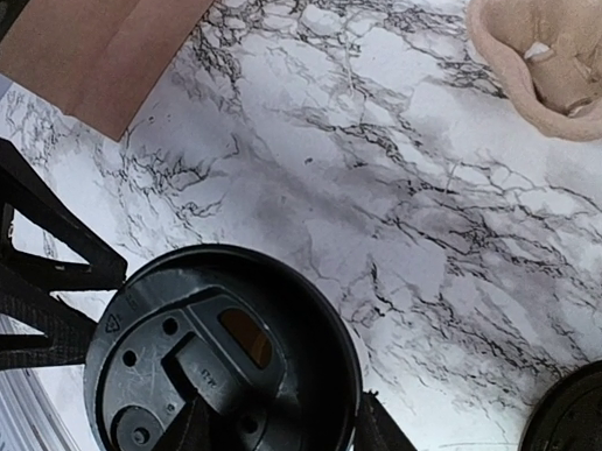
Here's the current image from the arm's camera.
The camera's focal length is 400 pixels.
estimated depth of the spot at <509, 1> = 0.18 m
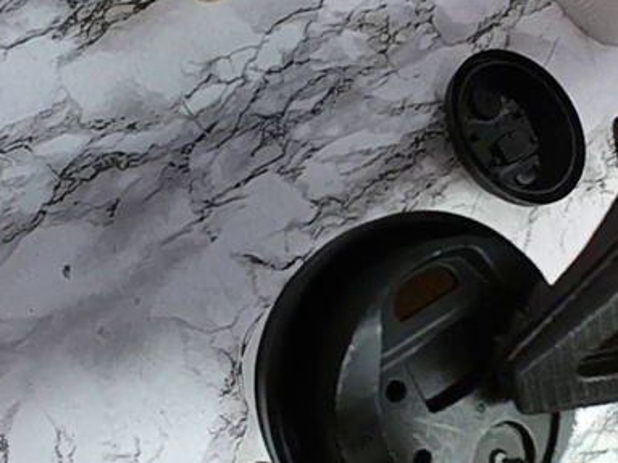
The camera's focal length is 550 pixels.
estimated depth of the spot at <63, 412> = 0.19 m
